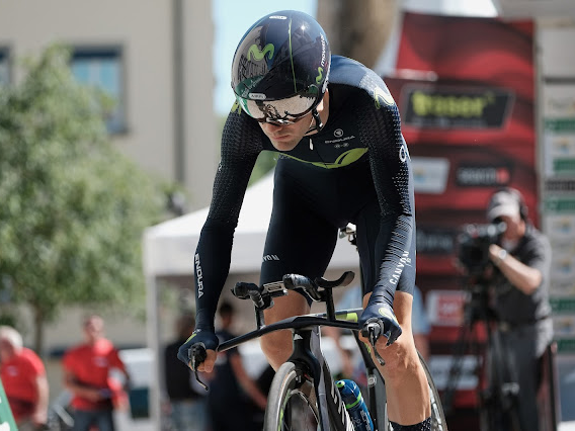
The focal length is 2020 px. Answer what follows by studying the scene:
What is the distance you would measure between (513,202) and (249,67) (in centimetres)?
863

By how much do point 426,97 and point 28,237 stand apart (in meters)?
17.5

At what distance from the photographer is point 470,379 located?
54.6ft

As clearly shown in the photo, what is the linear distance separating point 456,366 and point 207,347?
29.0 feet

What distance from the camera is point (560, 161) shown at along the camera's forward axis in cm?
1870

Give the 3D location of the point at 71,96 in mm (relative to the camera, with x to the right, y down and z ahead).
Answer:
(-3559, -1959, 33203)

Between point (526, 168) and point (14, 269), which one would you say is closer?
point (526, 168)

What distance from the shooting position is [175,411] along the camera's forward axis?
19.1 meters

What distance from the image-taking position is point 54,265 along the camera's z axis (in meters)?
33.6

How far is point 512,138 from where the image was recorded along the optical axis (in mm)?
17101

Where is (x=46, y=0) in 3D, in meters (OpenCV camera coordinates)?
(-5.46, -4.86, 45.57)

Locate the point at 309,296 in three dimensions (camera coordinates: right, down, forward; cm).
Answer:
(8, 31, 771)

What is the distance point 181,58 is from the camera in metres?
44.9

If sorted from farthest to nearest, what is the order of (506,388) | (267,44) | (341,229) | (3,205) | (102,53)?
(102,53)
(3,205)
(506,388)
(341,229)
(267,44)

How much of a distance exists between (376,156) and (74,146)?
27.0 meters

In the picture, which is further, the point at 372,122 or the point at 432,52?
the point at 432,52

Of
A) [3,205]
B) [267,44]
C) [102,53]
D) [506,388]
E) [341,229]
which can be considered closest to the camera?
[267,44]

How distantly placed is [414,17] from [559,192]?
9.22ft

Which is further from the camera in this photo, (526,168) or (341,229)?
(526,168)

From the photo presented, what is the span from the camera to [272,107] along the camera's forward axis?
21.2 ft

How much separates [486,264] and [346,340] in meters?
5.26

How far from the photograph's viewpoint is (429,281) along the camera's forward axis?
16803 millimetres

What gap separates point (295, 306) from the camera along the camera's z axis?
7644mm
